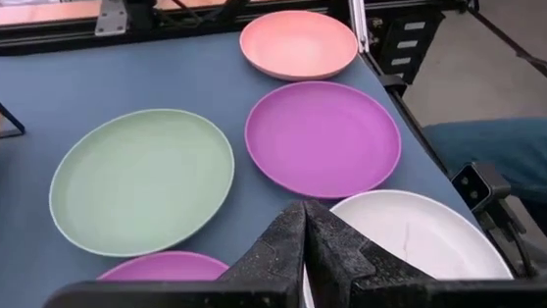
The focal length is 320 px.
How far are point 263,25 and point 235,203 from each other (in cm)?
35.2

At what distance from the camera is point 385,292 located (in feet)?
0.146

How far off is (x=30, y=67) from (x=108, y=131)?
247mm

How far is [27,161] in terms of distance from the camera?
39.2 centimetres

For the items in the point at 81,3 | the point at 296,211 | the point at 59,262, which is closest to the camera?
the point at 296,211

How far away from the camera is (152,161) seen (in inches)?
15.17

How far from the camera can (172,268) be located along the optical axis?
0.303 meters

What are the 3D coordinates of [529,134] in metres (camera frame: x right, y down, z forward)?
(0.424, -0.032, 0.514)

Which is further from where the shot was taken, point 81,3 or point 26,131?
point 81,3

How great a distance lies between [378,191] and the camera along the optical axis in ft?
1.113

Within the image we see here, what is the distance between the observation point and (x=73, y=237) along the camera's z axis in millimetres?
304

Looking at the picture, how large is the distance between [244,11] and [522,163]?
54.9 cm

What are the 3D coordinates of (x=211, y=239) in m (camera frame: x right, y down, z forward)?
(-0.065, 0.089, 0.329)

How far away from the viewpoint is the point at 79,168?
364 millimetres

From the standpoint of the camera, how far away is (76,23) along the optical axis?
566mm

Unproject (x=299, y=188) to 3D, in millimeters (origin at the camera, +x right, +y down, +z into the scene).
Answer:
(29, 39, 356)

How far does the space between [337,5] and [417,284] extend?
2.108 ft

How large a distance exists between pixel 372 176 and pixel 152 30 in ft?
1.459

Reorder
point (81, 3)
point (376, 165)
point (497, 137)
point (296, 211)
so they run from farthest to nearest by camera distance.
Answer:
point (81, 3)
point (497, 137)
point (376, 165)
point (296, 211)

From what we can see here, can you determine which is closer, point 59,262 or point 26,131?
point 59,262

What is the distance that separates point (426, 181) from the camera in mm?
374

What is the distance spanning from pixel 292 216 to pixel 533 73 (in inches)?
90.67

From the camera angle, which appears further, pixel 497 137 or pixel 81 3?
pixel 81 3
